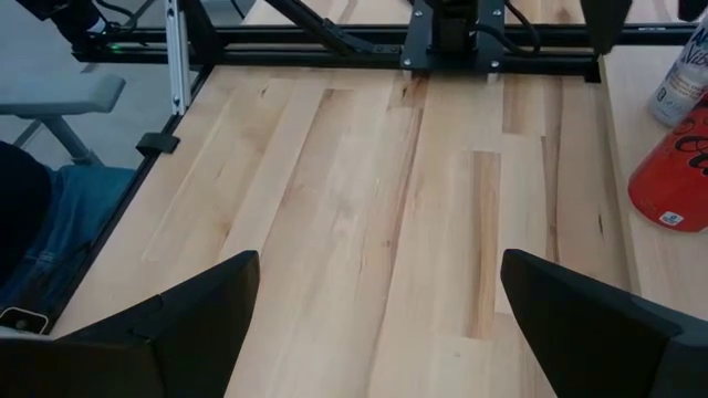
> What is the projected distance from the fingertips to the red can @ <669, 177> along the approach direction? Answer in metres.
0.147 metres
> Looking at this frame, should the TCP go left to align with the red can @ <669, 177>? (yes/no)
No
